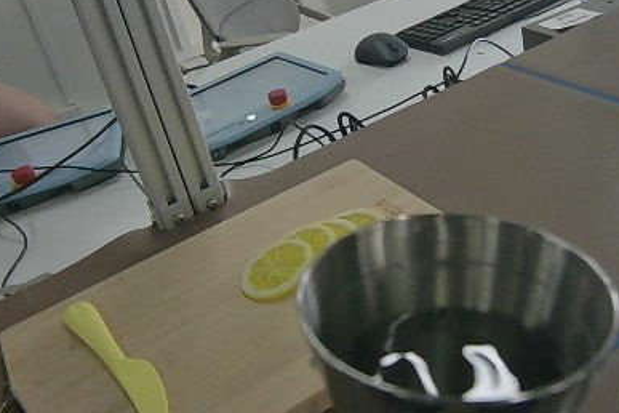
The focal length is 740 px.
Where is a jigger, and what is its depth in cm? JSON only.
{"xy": [458, 344], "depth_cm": 17.7}
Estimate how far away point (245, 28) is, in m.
2.165
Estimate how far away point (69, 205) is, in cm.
100.8
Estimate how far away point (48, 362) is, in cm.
52.3
